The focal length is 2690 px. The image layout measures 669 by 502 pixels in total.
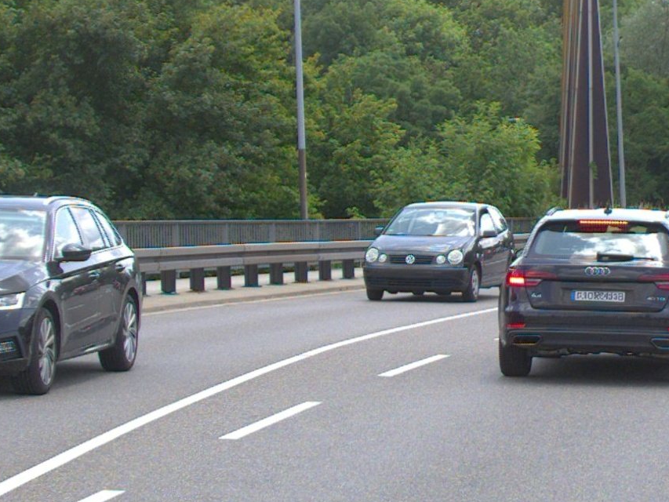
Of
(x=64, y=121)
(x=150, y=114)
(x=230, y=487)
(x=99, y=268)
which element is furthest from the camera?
(x=150, y=114)

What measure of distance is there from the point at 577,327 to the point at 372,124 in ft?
153

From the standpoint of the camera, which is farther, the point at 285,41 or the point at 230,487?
the point at 285,41

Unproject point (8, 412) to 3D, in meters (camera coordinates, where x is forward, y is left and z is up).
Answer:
(18.53, 2.24, -1.10)

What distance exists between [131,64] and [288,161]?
6.86m

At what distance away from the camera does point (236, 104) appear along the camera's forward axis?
53138mm

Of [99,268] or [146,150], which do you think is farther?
[146,150]

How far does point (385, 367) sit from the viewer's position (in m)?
23.7

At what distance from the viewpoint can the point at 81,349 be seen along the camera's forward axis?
67.4ft

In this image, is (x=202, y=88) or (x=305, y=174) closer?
(x=202, y=88)

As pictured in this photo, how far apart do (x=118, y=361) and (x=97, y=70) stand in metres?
28.7

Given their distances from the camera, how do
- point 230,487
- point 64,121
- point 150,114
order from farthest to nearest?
1. point 150,114
2. point 64,121
3. point 230,487

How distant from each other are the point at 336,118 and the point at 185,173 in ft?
14.6

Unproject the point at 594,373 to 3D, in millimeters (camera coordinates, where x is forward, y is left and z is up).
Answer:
(21244, -2066, -966)

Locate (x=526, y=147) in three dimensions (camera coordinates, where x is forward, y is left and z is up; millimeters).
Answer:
(64745, -4632, 2474)

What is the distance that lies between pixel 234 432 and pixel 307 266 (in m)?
25.5

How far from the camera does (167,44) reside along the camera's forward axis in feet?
170

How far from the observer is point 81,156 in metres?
52.2

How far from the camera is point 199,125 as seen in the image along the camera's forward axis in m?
53.6

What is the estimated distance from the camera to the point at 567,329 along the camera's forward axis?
21.4 m

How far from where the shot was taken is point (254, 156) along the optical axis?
5218 centimetres

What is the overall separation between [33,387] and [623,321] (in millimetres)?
4644

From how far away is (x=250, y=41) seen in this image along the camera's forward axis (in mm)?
55535
